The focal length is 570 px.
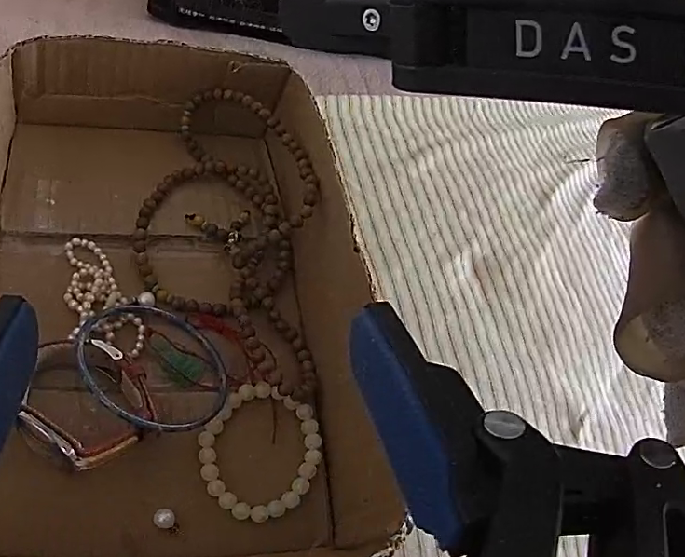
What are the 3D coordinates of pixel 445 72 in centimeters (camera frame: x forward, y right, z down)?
(9.1, 1.8, -3.3)

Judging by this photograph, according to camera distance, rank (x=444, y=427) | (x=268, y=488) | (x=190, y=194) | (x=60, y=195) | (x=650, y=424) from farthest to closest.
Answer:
(x=650, y=424)
(x=190, y=194)
(x=60, y=195)
(x=268, y=488)
(x=444, y=427)

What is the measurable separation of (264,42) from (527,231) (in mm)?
242

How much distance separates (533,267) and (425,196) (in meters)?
0.091

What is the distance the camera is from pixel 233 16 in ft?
1.270

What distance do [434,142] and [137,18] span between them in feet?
0.787

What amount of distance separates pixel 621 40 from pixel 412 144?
32.7cm

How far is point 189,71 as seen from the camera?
11.46 inches

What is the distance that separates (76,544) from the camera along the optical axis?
0.199 m

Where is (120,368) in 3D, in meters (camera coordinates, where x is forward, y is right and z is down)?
(0.229, -0.091, 0.040)

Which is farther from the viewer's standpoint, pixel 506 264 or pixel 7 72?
pixel 506 264

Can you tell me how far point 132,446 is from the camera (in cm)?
22.8

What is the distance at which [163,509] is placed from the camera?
0.221 m

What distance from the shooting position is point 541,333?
35.8cm

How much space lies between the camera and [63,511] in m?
0.203

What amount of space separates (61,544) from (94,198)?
0.176 metres

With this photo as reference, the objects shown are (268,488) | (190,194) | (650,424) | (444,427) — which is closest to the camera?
(444,427)

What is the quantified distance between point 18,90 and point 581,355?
385mm

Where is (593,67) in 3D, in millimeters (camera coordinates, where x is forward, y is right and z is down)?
(83, 42, -31)

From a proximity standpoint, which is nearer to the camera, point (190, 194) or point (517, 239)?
point (190, 194)

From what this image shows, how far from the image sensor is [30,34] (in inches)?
12.84

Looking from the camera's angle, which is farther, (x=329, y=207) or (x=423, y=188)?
(x=423, y=188)

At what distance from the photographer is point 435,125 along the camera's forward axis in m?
0.423
